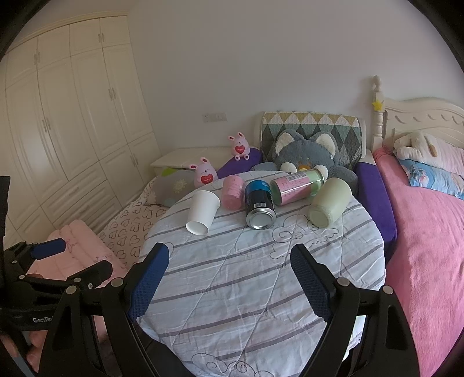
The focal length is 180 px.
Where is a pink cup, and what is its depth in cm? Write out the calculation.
Pixel: (234, 185)
Endpoints: (231, 210), (235, 175)
Span in pixels = sqrt((235 - 231)^2 + (210 - 175)^2) = 35 px
Real span: about 9.2 cm
Distance = focal length * real span / span in pixels = 180 * 9.2 / 35 = 47.3 cm
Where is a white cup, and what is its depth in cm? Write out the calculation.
Pixel: (205, 202)
Endpoints: (195, 234), (209, 191)
Span in pixels = sqrt((209 - 195)^2 + (234 - 191)^2) = 45 px
Real span: about 10.4 cm
Distance = focal length * real span / span in pixels = 180 * 10.4 / 45 = 41.6 cm
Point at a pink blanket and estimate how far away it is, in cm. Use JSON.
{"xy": [86, 249], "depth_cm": 74.3}
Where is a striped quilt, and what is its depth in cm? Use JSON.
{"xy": [229, 306], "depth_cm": 25.1}
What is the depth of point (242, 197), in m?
0.445
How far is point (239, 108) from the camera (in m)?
1.314
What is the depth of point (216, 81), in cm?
125.6
